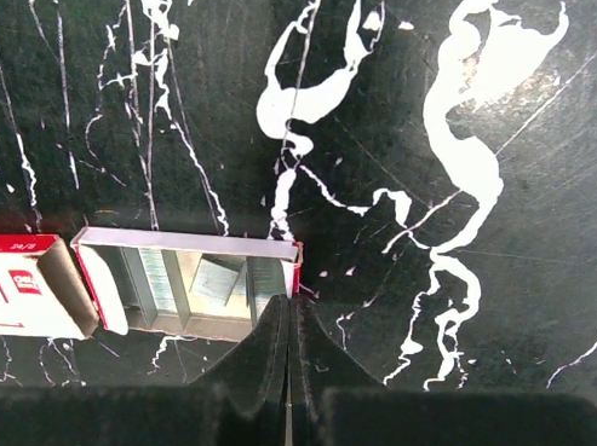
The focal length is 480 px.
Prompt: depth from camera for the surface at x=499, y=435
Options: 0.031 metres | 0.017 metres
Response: 0.031 metres

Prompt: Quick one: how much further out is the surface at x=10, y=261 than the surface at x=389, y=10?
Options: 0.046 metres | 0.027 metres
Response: 0.046 metres

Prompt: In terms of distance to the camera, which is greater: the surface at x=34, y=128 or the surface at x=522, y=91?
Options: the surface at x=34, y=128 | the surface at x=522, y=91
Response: the surface at x=34, y=128

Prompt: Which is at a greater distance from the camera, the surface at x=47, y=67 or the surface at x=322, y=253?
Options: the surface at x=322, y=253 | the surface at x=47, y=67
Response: the surface at x=322, y=253

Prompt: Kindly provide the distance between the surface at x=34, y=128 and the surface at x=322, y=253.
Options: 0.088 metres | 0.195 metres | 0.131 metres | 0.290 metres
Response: 0.088 metres

